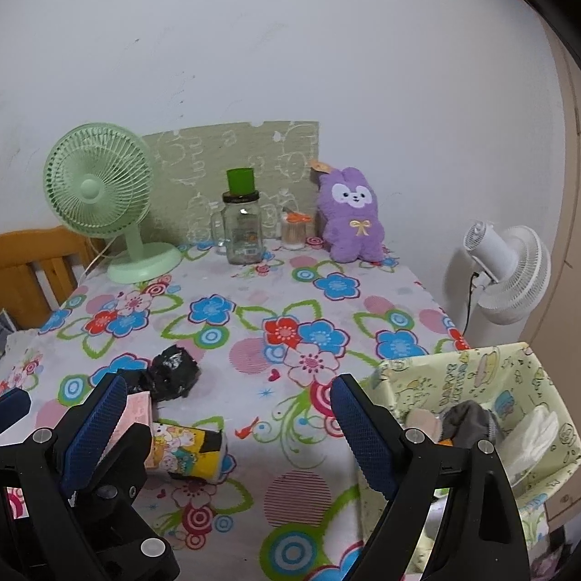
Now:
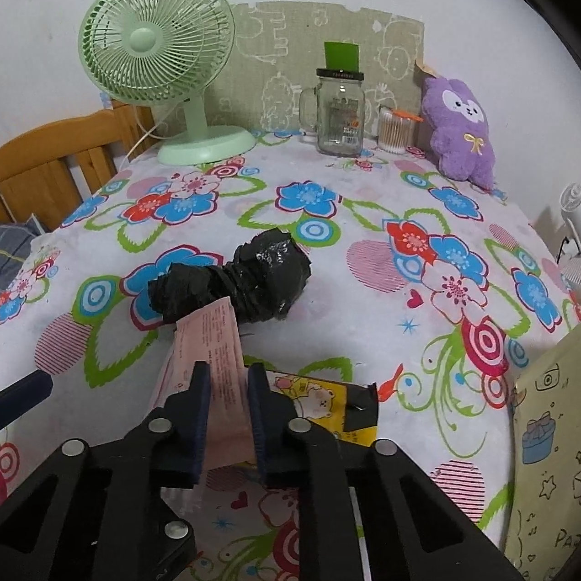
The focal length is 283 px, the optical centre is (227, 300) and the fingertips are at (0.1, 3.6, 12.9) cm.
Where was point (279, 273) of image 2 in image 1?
[177, 372]
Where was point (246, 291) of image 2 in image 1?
[159, 383]
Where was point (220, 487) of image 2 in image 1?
[150, 487]
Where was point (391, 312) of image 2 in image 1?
[255, 386]
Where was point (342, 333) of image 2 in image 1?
[220, 402]
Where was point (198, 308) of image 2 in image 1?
[130, 395]
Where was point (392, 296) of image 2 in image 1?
[257, 376]
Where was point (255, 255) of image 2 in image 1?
[162, 362]
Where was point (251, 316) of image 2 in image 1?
[164, 397]
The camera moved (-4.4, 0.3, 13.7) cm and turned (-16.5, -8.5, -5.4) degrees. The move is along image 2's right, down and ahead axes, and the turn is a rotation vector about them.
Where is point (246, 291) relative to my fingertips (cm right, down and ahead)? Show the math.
Same point in image 1: (159, 383)
Lens distortion: too large to triangulate
Depth by eye ≈ 17.5 cm
Right of the camera = (x − centre x) × depth ÷ focal length = (246 − 227) × 17.5 ÷ 283 = 1.2 cm
Down from the camera = (y − centre y) × depth ÷ focal length = (291 − 300) × 17.5 ÷ 283 = -0.6 cm
Offset = (right, down, depth) − fingertips = (1.2, -0.6, 17.5) − (0.1, 3.6, 12.9) = (1.1, -4.2, 4.6) cm
Would the fingertips close on that exact spot? no
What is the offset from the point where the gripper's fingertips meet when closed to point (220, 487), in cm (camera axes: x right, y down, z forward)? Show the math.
Same point in image 1: (150, 487)
Lens distortion: too large to triangulate
Depth by eye ≈ 12.1 cm
Right of the camera ≈ -0.4 cm
Down from the camera ≈ 9.5 cm
Offset = (right, down, depth) − fingertips = (-0.4, 9.5, 12.1) − (0.1, 3.6, 12.9) = (-0.5, 5.9, -0.8) cm
Would the fingertips close on that exact spot? no
